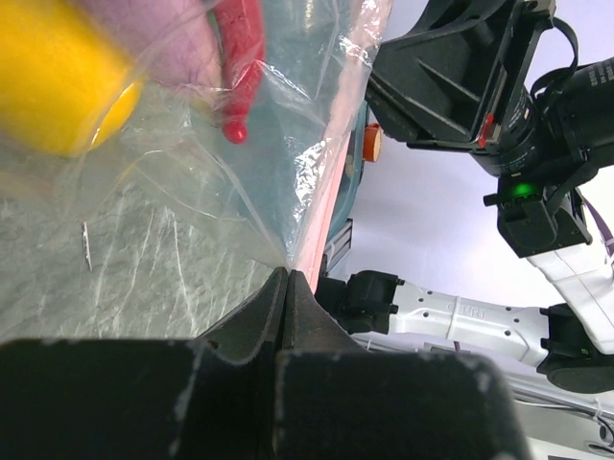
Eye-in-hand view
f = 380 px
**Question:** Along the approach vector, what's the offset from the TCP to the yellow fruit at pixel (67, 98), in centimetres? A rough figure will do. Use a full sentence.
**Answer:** The approach-axis offset between the TCP and the yellow fruit at pixel (67, 98) is 5 centimetres.

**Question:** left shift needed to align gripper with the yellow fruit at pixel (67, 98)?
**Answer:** Yes.

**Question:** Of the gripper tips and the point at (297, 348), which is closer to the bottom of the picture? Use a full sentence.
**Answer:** The point at (297, 348) is closer to the bottom edge than the gripper tips.

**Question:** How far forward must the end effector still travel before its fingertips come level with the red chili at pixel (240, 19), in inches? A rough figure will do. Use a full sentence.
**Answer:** Moving straight along its axis, the tool tip reaches the level of the red chili at pixel (240, 19) after 3 inches.

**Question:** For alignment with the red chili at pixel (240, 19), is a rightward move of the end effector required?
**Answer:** No.

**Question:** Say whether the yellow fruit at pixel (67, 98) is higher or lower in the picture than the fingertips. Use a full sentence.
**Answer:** The yellow fruit at pixel (67, 98) is higher in the picture.

